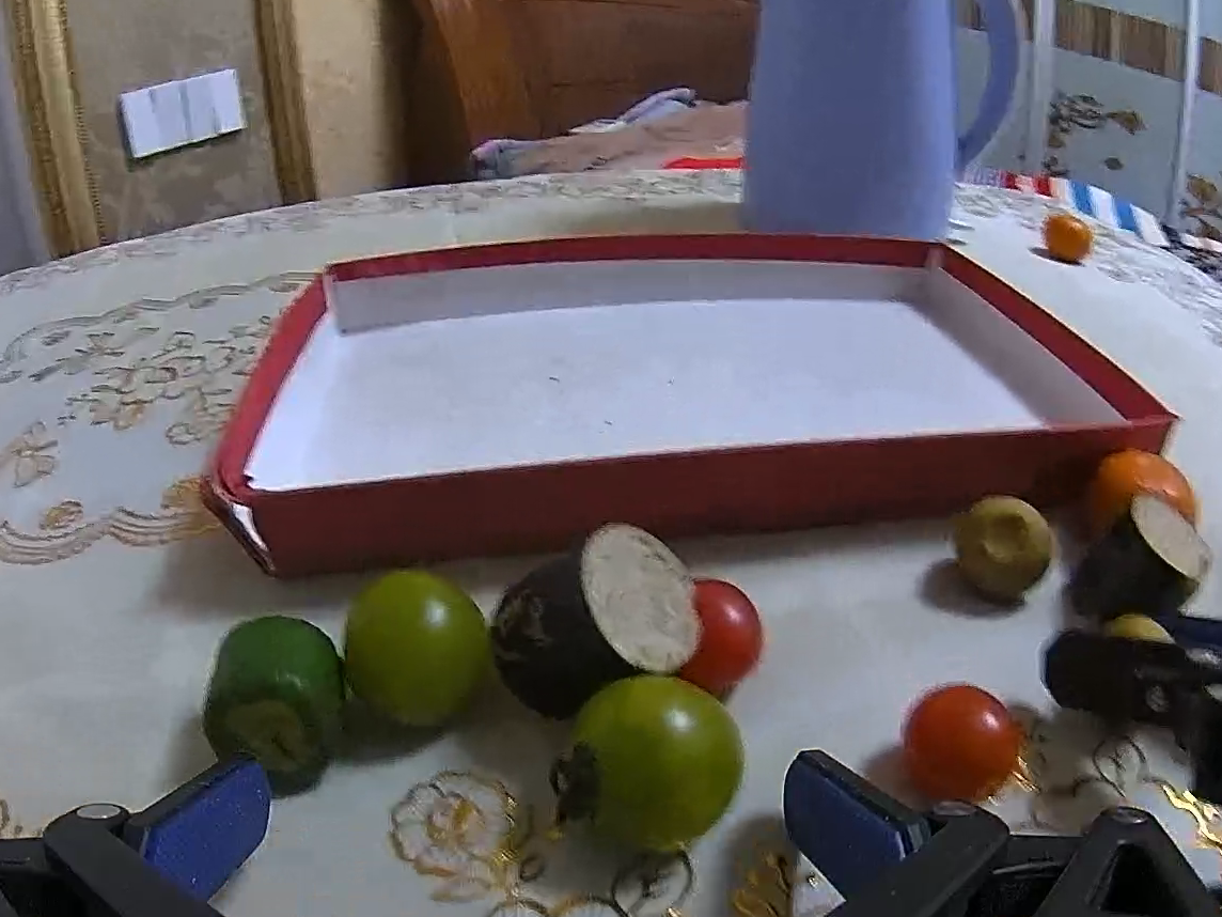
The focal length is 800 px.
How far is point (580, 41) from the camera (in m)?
1.296
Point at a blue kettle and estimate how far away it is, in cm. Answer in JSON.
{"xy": [854, 143], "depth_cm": 41.5}
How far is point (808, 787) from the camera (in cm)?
13.2
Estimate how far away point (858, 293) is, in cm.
37.2
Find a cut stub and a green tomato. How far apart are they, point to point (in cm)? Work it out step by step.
Cut stub: at (604, 611), depth ~ 15.4 cm
Green tomato: at (414, 631), depth ~ 16.7 cm
Offset across the image ~ 3.9 cm
Depth offset = 16.7 - 15.4 = 1.3 cm
Straight-line distance = sqrt(offset across the image**2 + depth offset**2) = sqrt(3.9**2 + 1.3**2) = 4.1 cm
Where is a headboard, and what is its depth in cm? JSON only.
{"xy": [521, 37], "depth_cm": 118.4}
